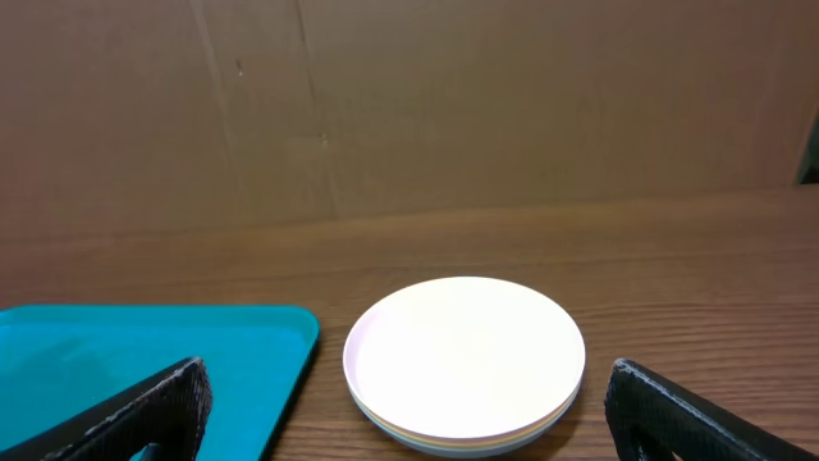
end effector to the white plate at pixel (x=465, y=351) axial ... 204 millimeters
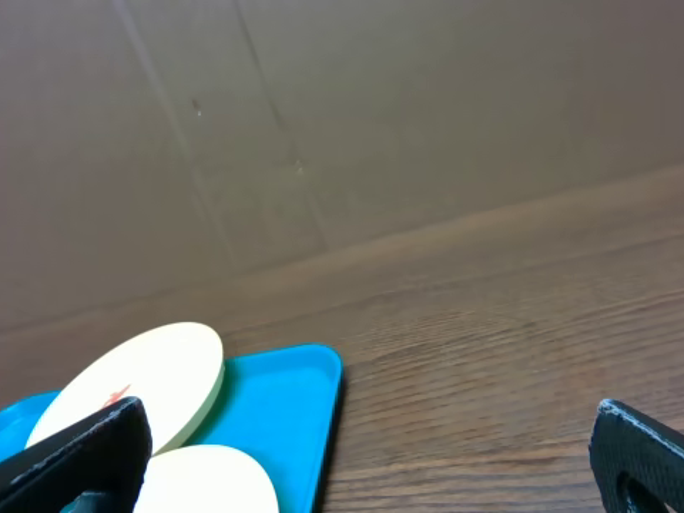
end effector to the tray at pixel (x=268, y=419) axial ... 216 millimeters
